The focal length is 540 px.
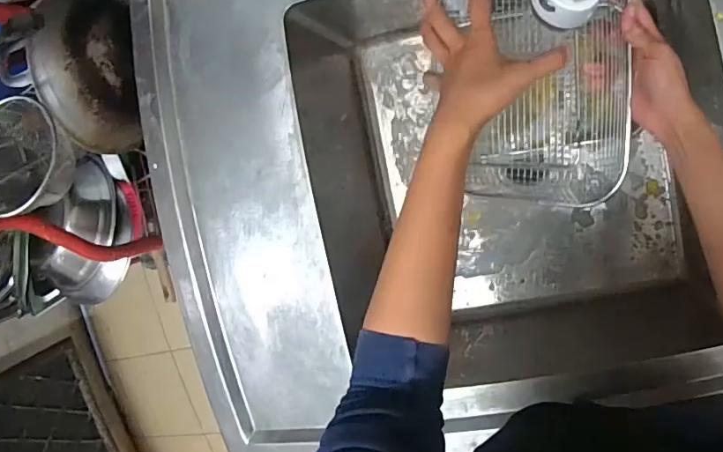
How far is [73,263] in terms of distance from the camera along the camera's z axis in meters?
0.787

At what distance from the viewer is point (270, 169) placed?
65.7 cm

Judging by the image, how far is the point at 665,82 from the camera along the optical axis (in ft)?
1.357

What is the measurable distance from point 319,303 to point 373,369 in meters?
0.259

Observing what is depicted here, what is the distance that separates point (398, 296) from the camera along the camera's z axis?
0.412 metres

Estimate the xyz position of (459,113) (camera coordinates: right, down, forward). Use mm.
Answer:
(76, -90, 421)

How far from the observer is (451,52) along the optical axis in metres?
0.459

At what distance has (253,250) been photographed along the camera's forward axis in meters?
0.682

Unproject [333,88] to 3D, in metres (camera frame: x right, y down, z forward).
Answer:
(-0.050, -0.228, 0.883)

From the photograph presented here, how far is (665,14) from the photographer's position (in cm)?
74.0

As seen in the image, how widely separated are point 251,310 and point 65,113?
1.204 ft

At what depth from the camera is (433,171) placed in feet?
1.373

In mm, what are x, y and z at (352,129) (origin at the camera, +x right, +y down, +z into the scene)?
(-16, -159, 889)

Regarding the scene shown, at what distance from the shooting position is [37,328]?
1503 millimetres
